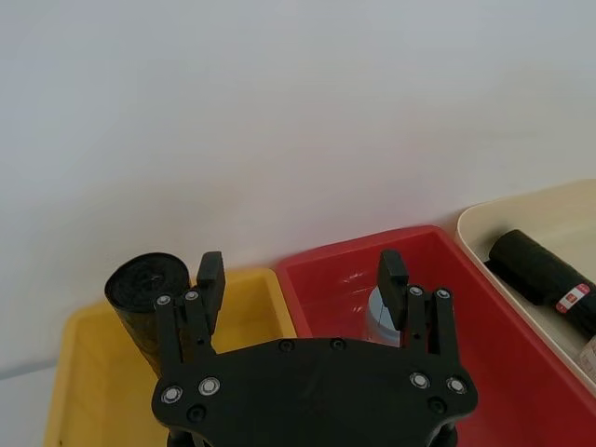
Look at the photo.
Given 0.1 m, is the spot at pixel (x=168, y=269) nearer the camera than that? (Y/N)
N
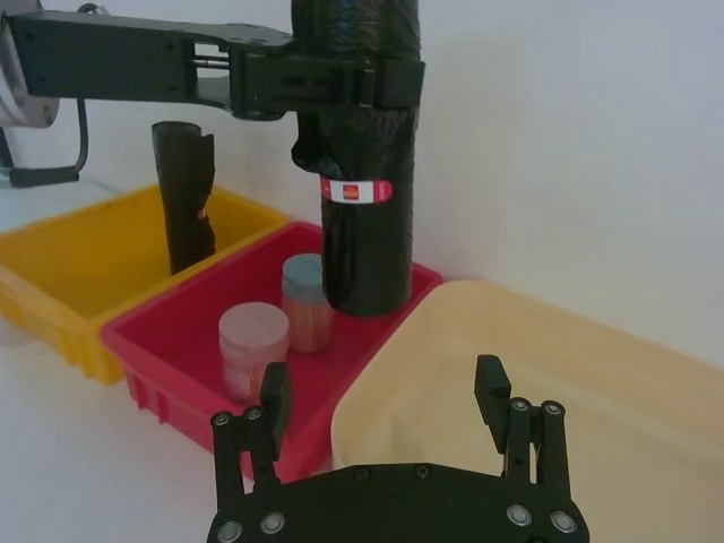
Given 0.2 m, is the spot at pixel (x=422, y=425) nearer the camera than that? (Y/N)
N
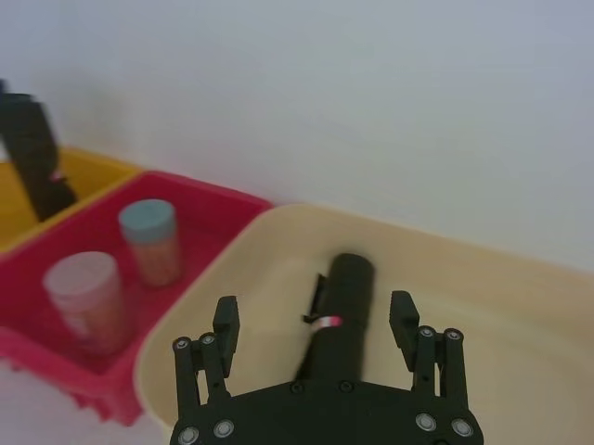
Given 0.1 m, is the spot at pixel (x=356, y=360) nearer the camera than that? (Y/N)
N
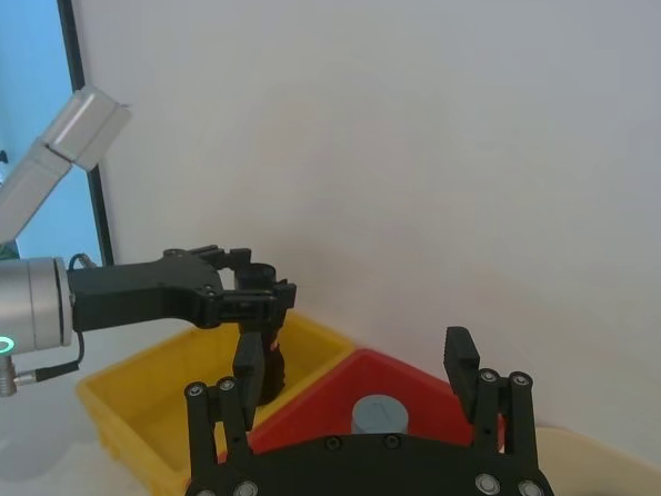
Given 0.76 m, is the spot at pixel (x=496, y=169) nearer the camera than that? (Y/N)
Y
